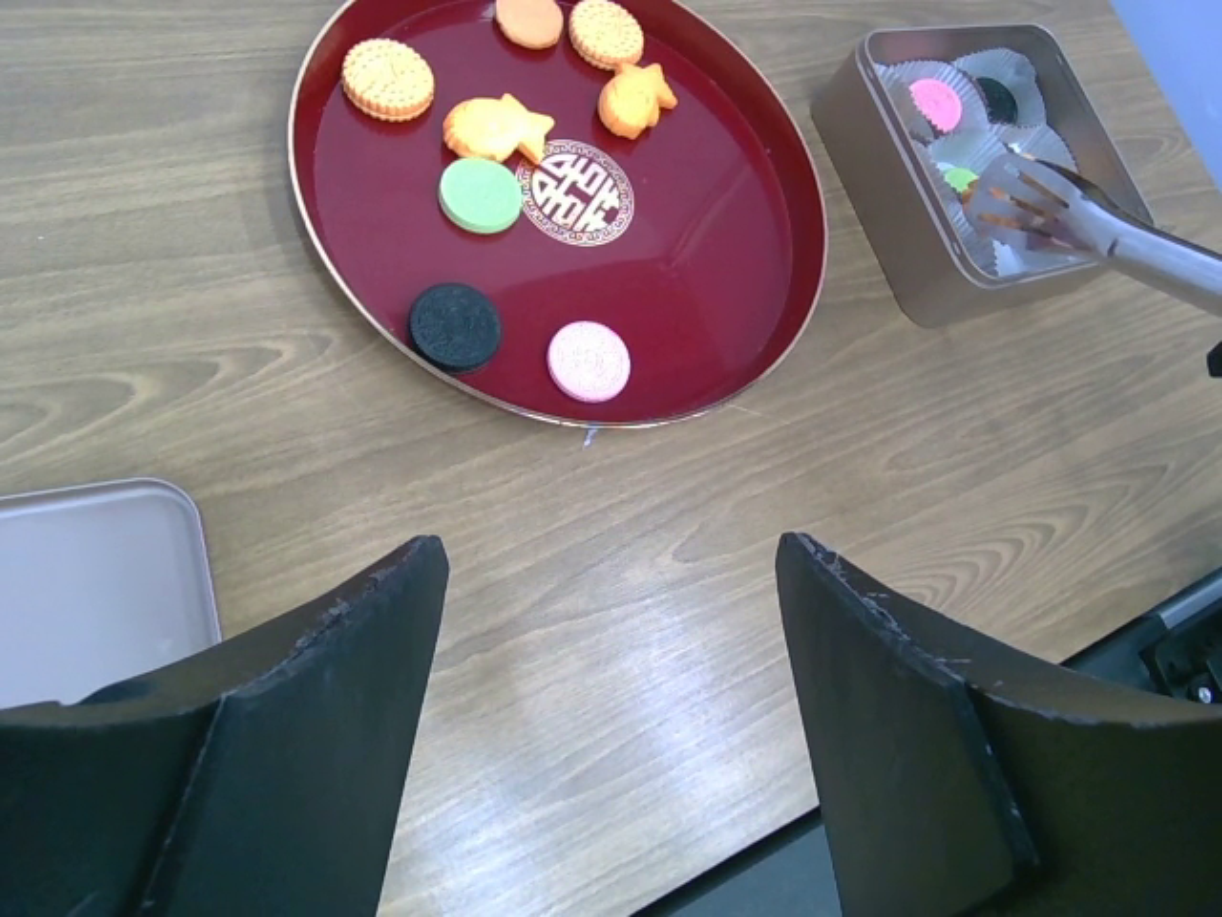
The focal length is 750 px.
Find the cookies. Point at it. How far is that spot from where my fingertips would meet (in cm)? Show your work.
Where the fingertips would meet: pixel (608, 553), depth ≈ 14.9 cm
Cookies: pixel (936, 102), depth ≈ 52.3 cm
Ahead = object depth - fingertip depth = 52.3 - 14.9 = 37.4 cm
Right of the fingertips ≈ 22.8 cm
Down from the fingertips ≈ -27.4 cm
Straight-line distance = √(ahead² + right² + down²) = √(37.4² + 22.8² + (-27.4)²) = 51.7 cm
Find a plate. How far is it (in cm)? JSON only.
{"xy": [724, 251], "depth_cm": 45.0}
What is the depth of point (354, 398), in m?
0.357
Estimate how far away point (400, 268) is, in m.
0.380
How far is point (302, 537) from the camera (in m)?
0.332
